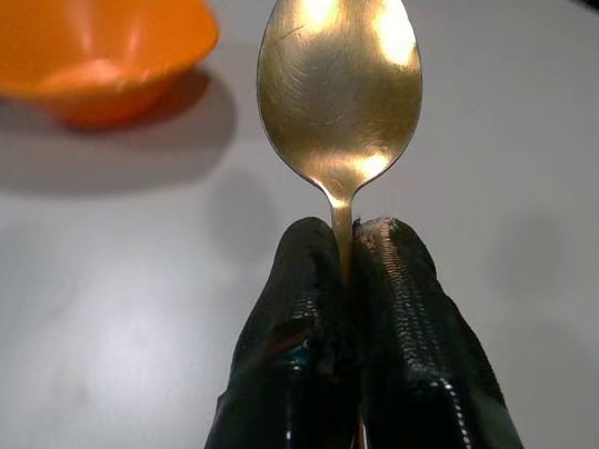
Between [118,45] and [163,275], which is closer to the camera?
[163,275]

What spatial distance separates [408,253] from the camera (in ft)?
0.266

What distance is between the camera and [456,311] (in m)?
0.070

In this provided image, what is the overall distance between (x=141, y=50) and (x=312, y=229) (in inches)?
12.62

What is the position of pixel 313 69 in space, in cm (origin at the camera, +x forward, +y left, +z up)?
(11.2, -0.4, 3.9)

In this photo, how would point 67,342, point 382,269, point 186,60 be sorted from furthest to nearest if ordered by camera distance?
point 186,60 > point 67,342 > point 382,269

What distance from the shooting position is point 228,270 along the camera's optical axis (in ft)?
0.749

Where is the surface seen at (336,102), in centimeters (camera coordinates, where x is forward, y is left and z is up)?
(11.2, -0.9, 3.0)

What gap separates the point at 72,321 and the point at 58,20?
0.852 feet

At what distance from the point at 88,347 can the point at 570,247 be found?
25.6cm

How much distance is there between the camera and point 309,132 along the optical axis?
0.114 metres

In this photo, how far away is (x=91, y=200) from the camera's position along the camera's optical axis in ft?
0.839

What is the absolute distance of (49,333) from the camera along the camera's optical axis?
0.639ft

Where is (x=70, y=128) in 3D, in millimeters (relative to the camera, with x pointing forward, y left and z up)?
(300, 151, 64)

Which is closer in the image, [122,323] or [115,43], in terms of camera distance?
[122,323]

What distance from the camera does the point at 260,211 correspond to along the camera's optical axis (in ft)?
0.852

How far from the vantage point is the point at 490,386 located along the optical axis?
6.2 cm

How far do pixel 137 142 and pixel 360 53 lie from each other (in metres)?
0.220

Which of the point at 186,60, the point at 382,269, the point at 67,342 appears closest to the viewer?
the point at 382,269

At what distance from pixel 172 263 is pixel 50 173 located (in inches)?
4.13

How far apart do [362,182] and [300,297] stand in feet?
0.174

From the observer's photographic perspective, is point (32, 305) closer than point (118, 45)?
Yes

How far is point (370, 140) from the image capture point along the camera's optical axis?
11.3 centimetres
